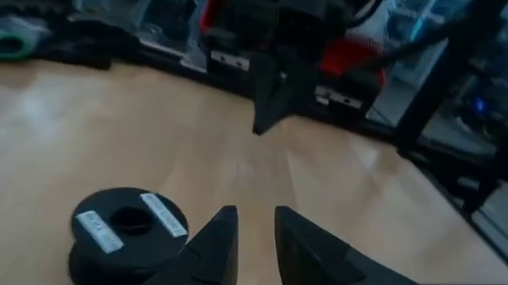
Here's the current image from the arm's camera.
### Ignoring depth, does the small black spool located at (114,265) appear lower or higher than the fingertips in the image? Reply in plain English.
The small black spool located at (114,265) is lower in the image.

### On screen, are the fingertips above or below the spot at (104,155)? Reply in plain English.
The fingertips appear below the spot at (104,155) in the shot.

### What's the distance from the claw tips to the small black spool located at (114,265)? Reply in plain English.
Straight-line range from the fingertips to the small black spool located at (114,265): 8.8 centimeters.

